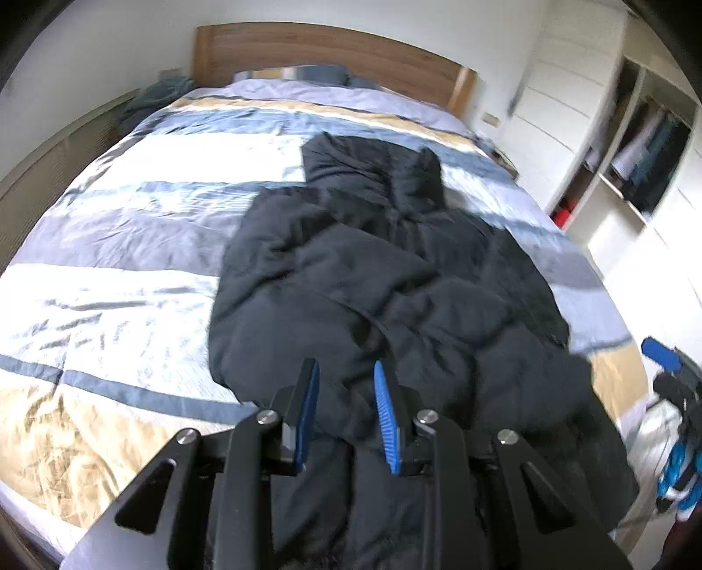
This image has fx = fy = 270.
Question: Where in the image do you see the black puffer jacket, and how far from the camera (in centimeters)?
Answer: (387, 280), 24 centimetres

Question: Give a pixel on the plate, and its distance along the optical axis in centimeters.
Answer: not in this picture

